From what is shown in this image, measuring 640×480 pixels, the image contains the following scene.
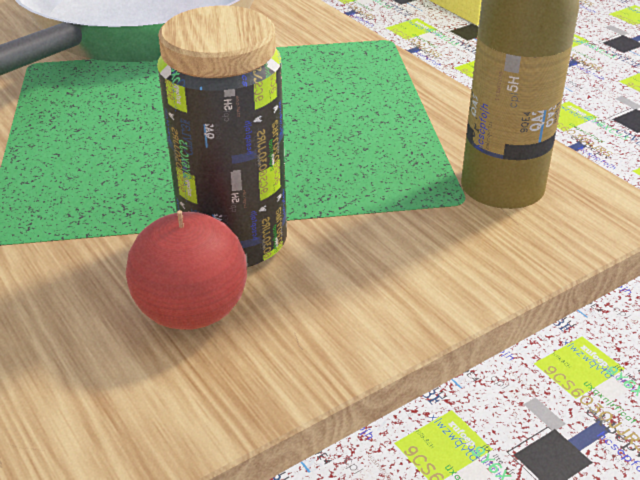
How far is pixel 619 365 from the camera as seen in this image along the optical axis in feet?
5.24

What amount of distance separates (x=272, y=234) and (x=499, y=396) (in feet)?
3.55

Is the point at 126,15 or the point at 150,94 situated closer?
the point at 150,94

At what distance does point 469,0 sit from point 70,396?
244.9cm

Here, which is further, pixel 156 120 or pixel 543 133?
pixel 156 120

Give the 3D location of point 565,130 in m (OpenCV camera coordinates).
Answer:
(0.622, -0.277, 2.238)

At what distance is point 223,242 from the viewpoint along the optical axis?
19.43 inches

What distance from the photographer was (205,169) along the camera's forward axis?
0.51 m

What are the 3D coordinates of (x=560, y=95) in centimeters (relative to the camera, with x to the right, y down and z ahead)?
(15.6, -9.3, 57.2)

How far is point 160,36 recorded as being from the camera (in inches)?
19.11

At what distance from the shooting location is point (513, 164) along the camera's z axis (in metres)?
0.59

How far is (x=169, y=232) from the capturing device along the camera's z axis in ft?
1.61

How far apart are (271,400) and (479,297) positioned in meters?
0.15

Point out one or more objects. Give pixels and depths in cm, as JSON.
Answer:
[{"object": "jar", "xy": [226, 122], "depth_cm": 48.9}]

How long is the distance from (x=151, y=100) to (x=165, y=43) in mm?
261

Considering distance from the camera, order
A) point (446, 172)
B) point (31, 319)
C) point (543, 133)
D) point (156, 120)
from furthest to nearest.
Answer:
point (156, 120) → point (446, 172) → point (543, 133) → point (31, 319)

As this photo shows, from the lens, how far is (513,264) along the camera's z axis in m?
0.56

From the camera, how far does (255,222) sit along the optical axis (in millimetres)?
537
